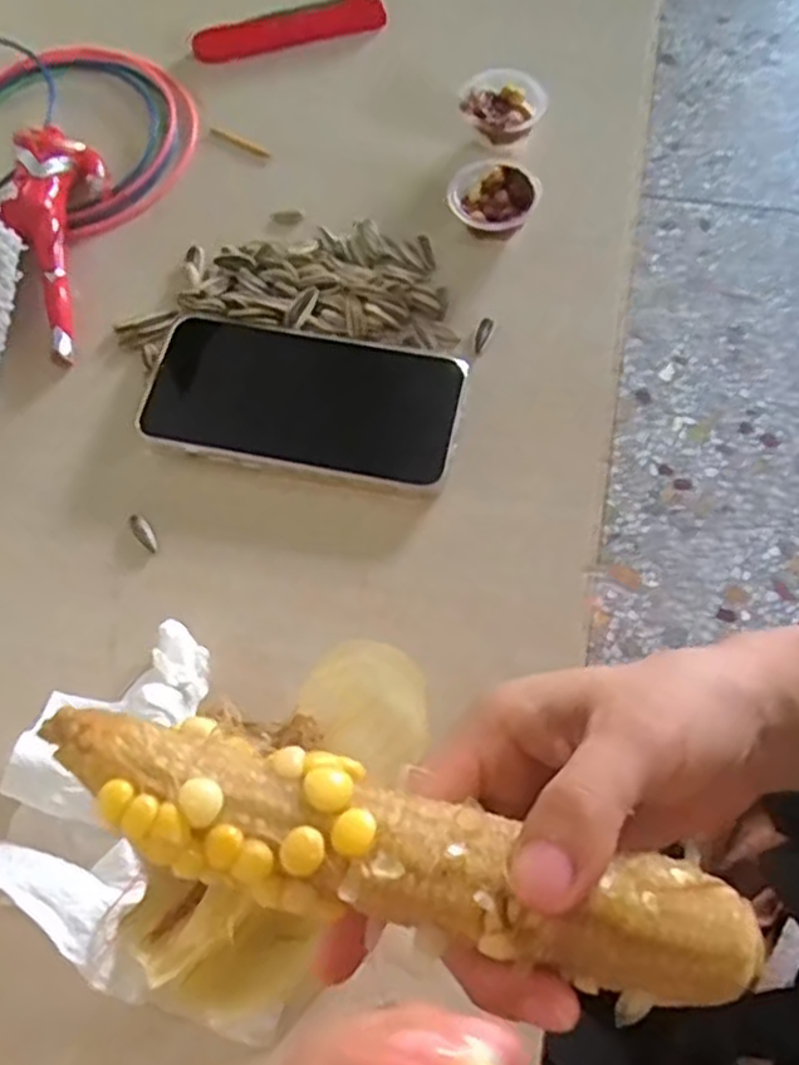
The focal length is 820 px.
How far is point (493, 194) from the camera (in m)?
0.41
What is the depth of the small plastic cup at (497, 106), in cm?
44.1
